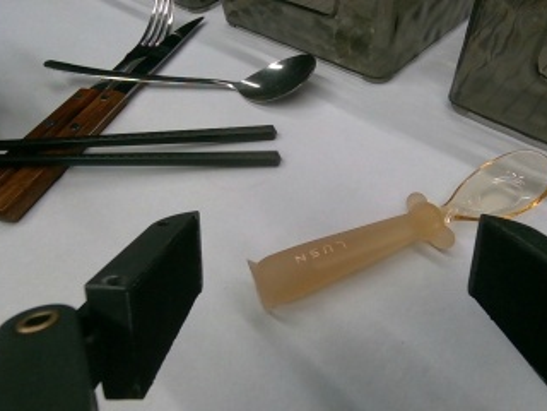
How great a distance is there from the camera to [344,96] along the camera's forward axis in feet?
0.698

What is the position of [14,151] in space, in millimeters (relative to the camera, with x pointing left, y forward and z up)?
(136, 205, 28)

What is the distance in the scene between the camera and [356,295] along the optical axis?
0.449 feet

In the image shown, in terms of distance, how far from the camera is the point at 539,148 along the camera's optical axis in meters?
0.168

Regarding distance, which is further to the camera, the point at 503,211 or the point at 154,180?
the point at 154,180

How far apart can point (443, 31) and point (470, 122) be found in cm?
8.6

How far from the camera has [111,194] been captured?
0.189 m

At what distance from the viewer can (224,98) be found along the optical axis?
22.7 centimetres

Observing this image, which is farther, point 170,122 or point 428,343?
point 170,122

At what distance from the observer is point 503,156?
16.6 centimetres

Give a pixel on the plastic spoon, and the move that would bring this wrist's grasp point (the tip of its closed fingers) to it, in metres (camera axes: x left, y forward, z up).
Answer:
(382,245), offset (-0.025, 0.027, -0.009)

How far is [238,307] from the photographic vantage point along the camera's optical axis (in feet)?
0.460

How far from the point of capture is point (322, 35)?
0.223 meters

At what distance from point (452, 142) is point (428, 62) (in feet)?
0.243

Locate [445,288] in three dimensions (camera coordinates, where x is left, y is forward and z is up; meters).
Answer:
(-0.064, 0.133, -0.031)

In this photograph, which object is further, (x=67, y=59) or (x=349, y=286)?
(x=67, y=59)

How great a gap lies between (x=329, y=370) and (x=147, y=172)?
0.433 ft

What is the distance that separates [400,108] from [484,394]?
14.3cm
